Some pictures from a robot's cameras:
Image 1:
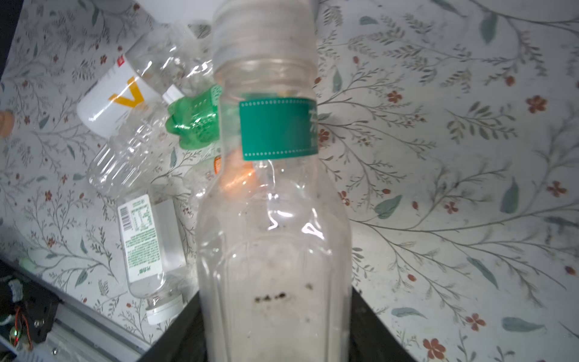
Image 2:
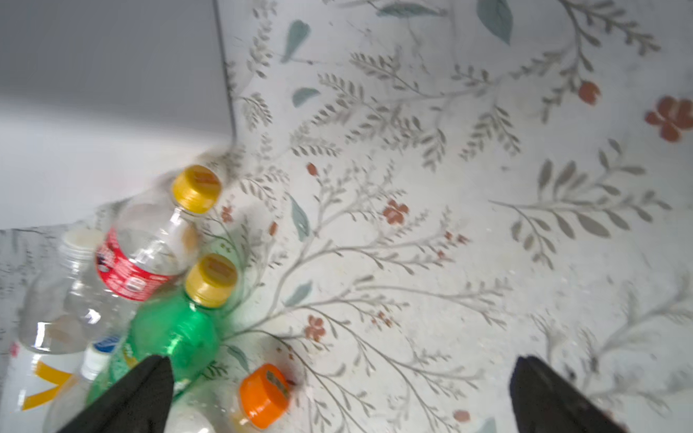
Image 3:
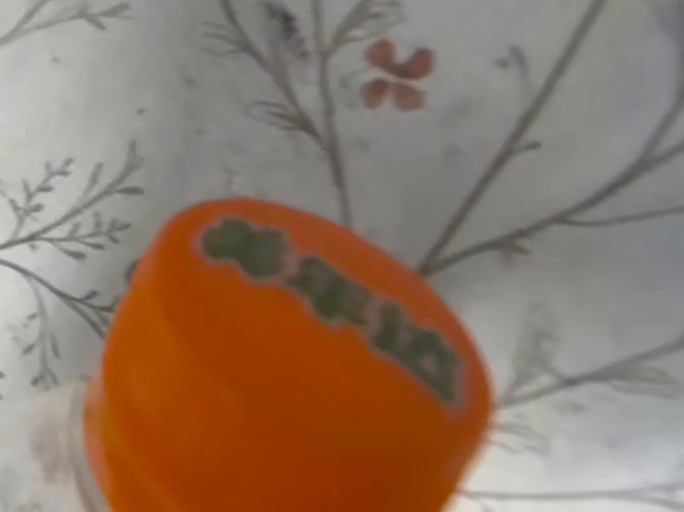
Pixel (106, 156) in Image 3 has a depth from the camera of 5.5 inches.
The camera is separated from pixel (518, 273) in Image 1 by 7.6 inches.
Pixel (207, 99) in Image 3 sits 5.2 inches from the camera.
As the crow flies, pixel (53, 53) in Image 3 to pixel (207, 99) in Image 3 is 1.4 inches.
